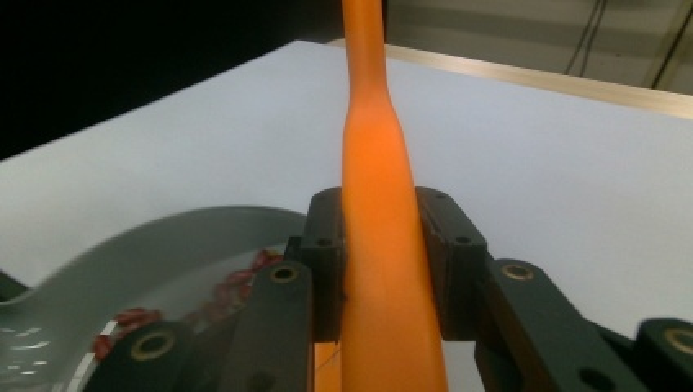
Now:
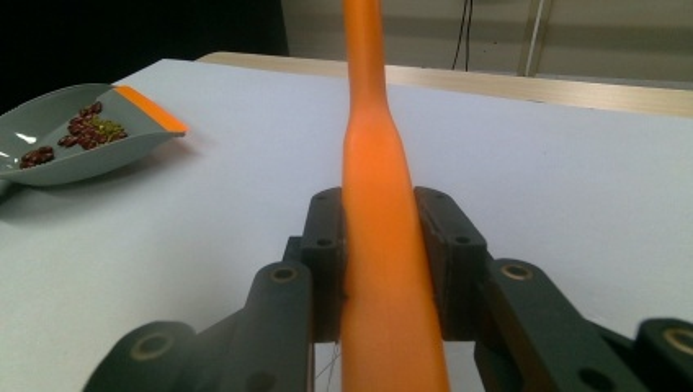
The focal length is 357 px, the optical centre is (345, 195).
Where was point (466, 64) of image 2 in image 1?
[582, 71]
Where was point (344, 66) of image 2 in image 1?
[504, 68]
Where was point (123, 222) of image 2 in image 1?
hidden
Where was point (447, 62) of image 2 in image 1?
[559, 67]
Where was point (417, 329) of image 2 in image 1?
moved
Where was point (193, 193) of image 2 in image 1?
hidden
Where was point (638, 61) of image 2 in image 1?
out of view
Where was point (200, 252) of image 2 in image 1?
hidden
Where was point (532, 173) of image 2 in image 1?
out of view
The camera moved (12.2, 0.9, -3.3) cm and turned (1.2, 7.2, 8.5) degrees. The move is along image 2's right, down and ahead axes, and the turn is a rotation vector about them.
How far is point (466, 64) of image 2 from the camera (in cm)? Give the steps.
Match in image 1: (582, 71)
Lens distortion: small
Without the rotation = (582, 71) rotated by (-1.2, -7.2, -8.5) degrees = (502, 59)
Shift in x = 502 - 466 = 36 px
Pixels from centre = 502 - 345 = 157 px
Depth = (focal length * move right - pixels from centre * move ahead) / shift = (357 * 12.2 - 157 * (-3.3)) / 36 = (4355.4 - (-518.1)) / 36 = 4873.5 / 36 = 135.4 cm
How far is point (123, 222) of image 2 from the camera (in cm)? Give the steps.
Match in image 1: hidden, so can't triangulate
Estimated depth ~ 26.6 cm
